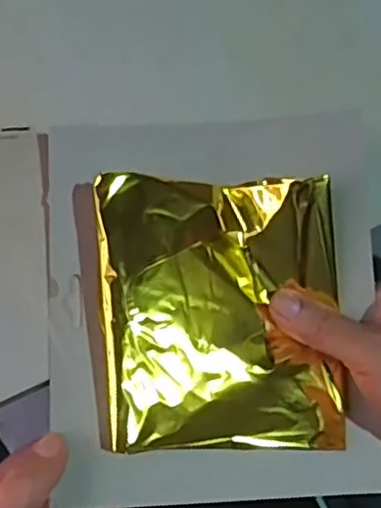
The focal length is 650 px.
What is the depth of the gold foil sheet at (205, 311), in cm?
31.6
